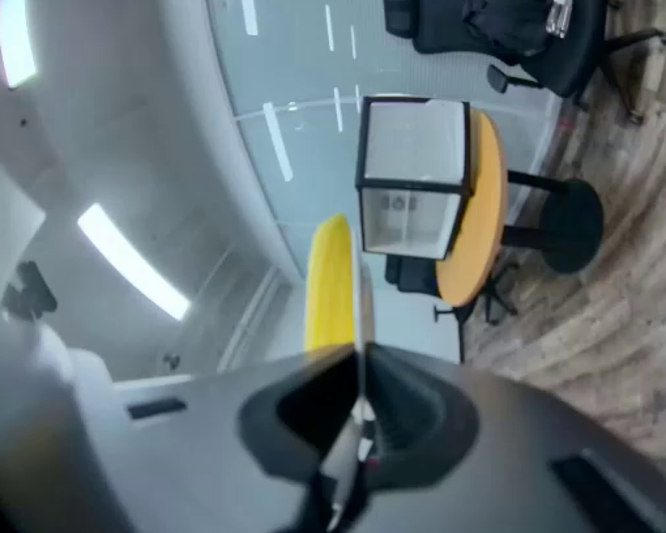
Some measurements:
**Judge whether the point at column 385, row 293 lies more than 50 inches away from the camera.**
Yes

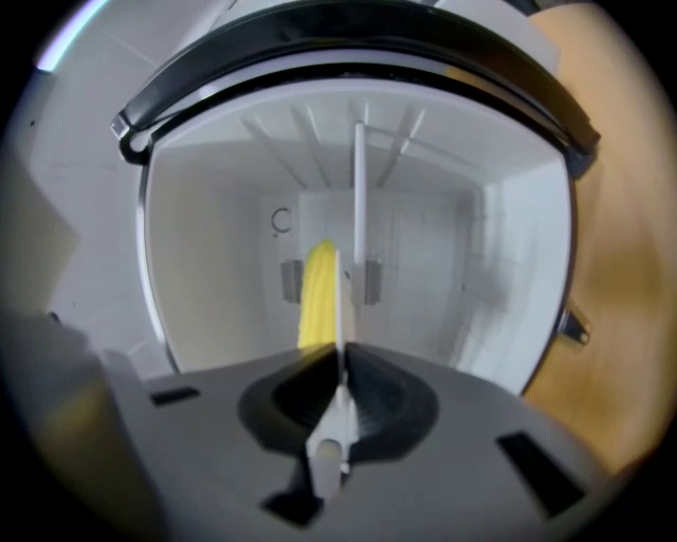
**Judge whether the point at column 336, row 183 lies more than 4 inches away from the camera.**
Yes

